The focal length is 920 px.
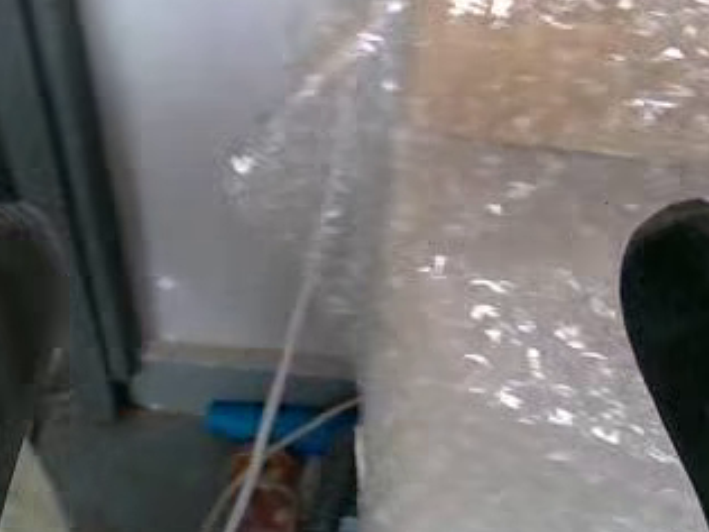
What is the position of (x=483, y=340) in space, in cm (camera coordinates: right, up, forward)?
(2.9, -1.6, 21.0)

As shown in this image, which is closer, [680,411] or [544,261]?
[680,411]

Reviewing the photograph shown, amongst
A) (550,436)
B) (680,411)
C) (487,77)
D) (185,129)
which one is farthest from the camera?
(185,129)

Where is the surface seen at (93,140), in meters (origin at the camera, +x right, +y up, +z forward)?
(-0.245, 0.117, 0.837)

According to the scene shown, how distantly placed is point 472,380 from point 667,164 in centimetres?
6.9

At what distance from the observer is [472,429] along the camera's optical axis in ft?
0.733

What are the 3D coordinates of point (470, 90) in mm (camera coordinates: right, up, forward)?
(23, 35, 183)

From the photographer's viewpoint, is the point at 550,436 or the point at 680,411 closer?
the point at 680,411

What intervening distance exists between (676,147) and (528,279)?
42 millimetres

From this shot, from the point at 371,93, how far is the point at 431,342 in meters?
0.061

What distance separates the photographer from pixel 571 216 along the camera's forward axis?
7.37 inches

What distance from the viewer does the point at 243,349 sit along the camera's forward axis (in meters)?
0.999

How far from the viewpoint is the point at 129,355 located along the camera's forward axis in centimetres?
99.1

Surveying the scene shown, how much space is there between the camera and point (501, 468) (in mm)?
225

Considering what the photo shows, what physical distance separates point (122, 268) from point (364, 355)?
28.82 inches

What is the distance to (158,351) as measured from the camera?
100.1cm

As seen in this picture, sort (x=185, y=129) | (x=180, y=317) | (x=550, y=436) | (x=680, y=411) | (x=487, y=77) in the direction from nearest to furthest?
(x=680, y=411) < (x=487, y=77) < (x=550, y=436) < (x=185, y=129) < (x=180, y=317)

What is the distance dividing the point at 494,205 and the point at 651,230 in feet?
0.295

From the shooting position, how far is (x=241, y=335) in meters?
0.995

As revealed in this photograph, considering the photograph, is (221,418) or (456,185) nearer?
(456,185)

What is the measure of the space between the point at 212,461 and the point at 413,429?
0.823 m

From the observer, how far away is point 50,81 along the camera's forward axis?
0.787 m

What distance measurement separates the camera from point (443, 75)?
0.184 meters
